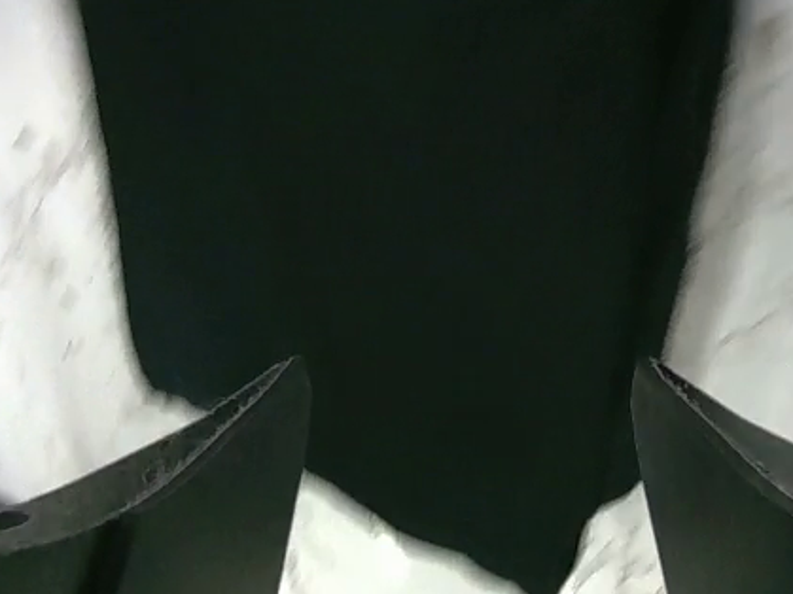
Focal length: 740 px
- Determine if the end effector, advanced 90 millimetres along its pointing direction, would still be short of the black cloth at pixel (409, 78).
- Yes
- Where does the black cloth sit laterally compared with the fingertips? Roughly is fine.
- 20 millimetres to the left
